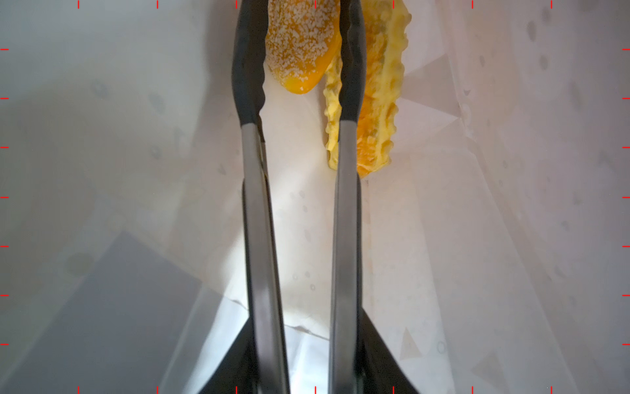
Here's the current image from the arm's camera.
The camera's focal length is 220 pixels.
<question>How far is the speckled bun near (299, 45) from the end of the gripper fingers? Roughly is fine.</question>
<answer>Looks like 15 cm.</answer>
